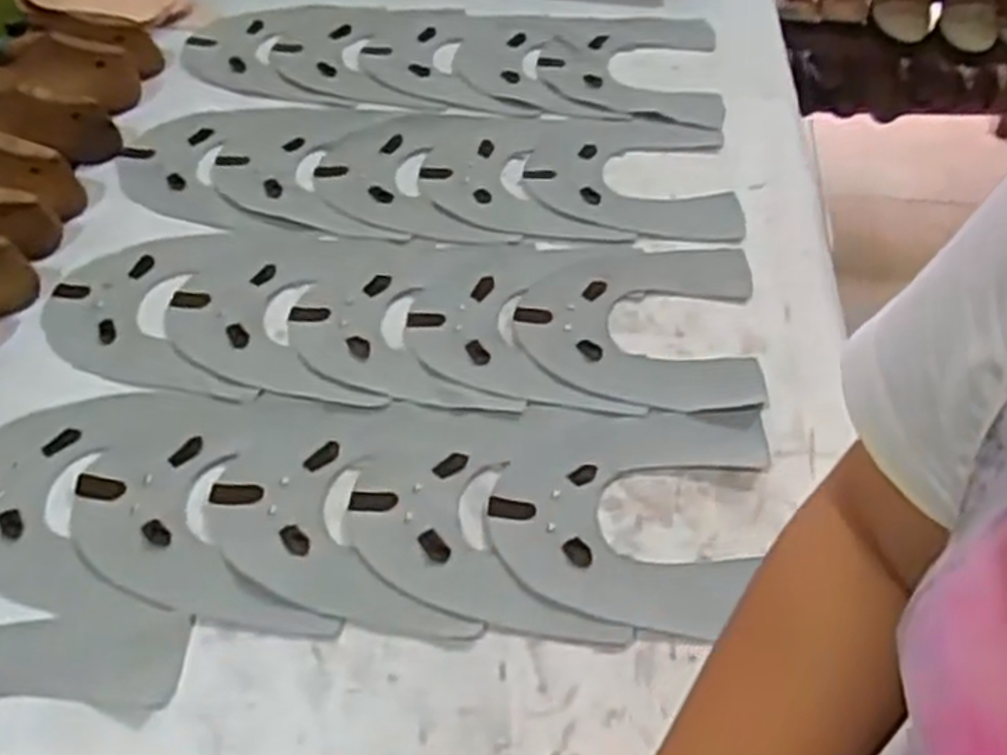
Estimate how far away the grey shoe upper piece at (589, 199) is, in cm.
77.8
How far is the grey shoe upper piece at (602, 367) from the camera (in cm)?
66.8
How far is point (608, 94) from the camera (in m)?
0.868
